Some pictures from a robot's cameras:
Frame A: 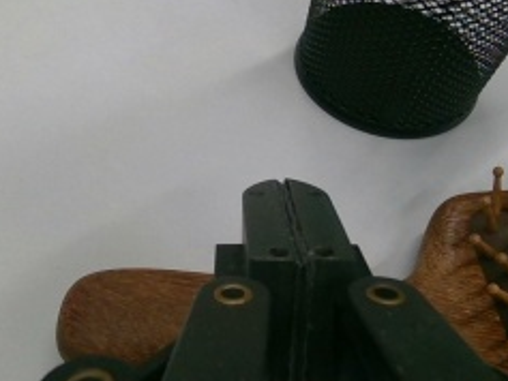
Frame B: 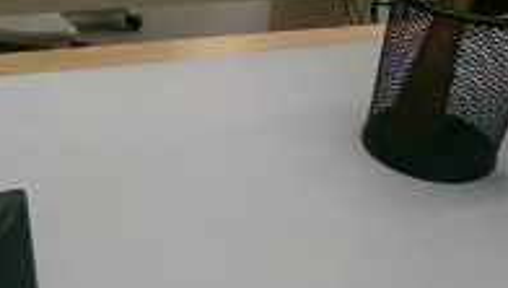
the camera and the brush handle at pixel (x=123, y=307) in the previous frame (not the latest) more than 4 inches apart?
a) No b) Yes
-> b)
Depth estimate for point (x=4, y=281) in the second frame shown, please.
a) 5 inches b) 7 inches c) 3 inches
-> c)
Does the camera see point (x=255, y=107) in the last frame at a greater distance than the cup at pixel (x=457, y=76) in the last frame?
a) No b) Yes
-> b)
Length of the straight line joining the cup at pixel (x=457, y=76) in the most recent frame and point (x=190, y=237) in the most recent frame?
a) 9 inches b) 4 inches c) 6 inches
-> c)
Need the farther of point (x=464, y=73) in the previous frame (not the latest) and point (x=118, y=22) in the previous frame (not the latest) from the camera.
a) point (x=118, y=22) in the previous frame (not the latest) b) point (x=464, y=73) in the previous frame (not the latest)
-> a)
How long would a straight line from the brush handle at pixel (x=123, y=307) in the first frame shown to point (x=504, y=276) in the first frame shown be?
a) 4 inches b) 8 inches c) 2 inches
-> a)
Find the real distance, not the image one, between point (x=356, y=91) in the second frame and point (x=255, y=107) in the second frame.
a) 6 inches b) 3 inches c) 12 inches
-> b)
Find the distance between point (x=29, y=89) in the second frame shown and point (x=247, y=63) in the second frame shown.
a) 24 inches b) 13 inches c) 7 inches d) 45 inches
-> c)
